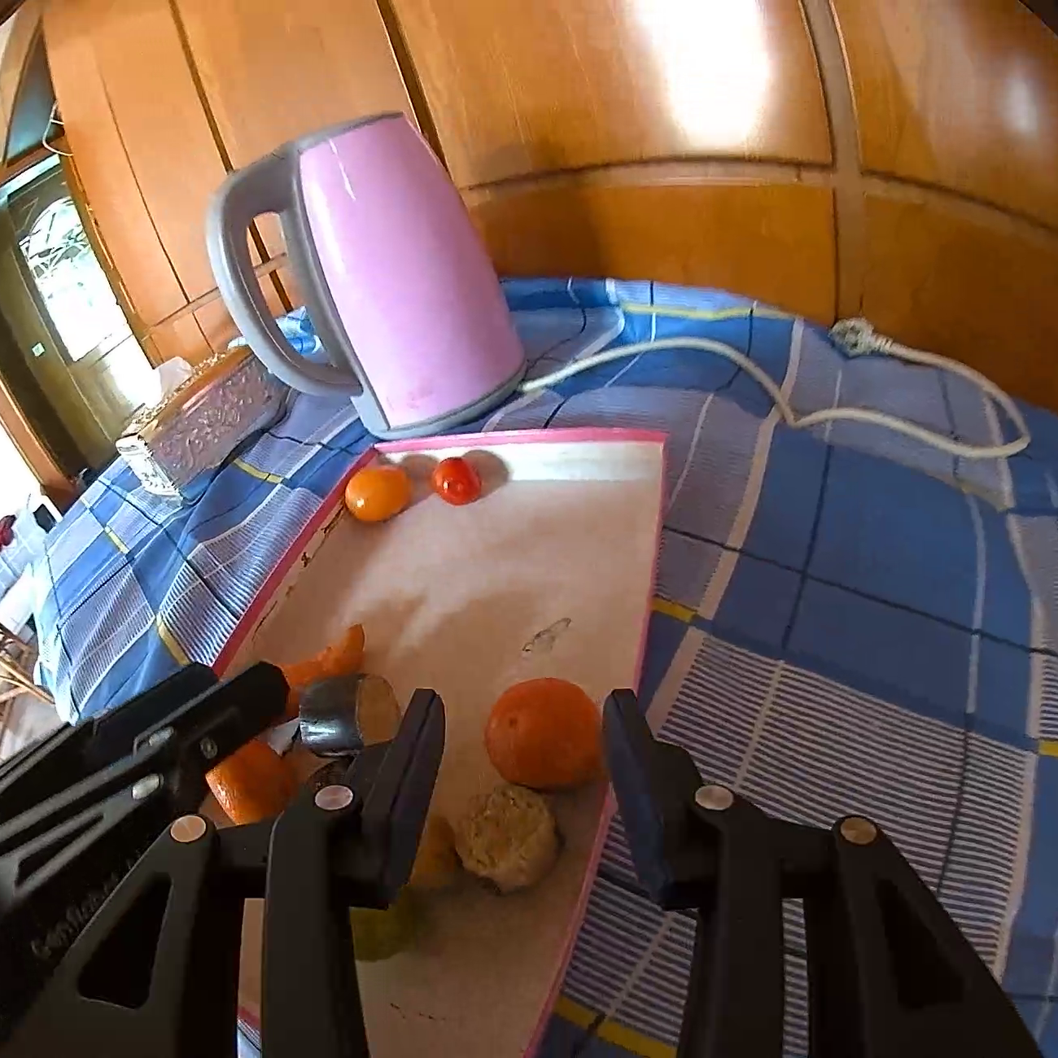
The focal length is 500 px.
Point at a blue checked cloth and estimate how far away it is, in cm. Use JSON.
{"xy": [900, 611], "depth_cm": 17.9}
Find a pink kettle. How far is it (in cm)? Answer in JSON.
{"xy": [387, 277], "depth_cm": 27.5}
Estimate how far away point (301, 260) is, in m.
0.259
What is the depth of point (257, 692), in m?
0.129
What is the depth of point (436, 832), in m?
0.141
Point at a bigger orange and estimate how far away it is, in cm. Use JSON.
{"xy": [544, 733], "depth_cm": 14.7}
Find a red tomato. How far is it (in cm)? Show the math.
Pixel: (456, 481)
Endpoints: (449, 457), (464, 504)
Size in pixels = sqrt((464 - 449)^2 + (504 - 457)^2) = 49 px
True size ≈ 2.8 cm
Distance from the camera = focal length * true size / size in pixels = 500 * 2.8 / 49 = 28.6 cm
